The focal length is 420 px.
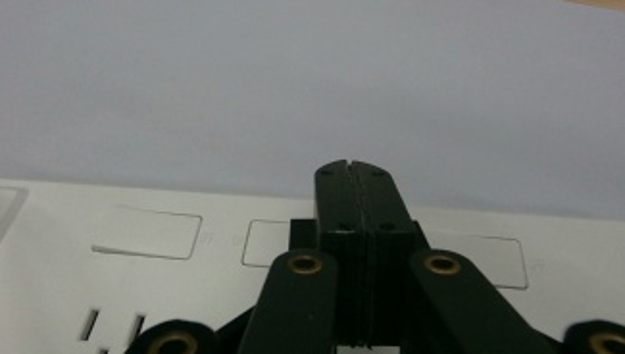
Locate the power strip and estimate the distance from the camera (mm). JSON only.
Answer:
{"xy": [197, 256], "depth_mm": 115}

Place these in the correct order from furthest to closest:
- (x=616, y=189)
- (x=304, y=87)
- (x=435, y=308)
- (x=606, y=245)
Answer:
(x=304, y=87) > (x=616, y=189) > (x=606, y=245) > (x=435, y=308)

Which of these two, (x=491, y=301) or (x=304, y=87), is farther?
(x=304, y=87)

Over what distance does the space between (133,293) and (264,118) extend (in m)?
0.091

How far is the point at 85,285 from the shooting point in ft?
0.367

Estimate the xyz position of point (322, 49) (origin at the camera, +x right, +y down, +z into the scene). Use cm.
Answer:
(0.5, -6.2, 20.1)

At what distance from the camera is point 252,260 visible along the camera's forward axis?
113 mm

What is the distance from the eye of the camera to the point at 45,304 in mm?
109

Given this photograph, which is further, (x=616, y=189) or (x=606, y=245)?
(x=616, y=189)

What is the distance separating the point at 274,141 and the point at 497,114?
3.63 inches

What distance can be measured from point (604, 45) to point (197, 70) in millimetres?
191

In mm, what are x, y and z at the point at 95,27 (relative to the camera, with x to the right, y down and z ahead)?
(-117, -80, 222)

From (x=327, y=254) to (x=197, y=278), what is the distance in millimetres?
51

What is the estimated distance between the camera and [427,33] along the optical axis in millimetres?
204

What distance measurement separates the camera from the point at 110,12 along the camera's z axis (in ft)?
0.755

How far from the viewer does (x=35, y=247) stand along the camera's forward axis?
119 mm

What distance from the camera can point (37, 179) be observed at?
0.540ft

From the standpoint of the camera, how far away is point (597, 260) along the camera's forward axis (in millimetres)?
108
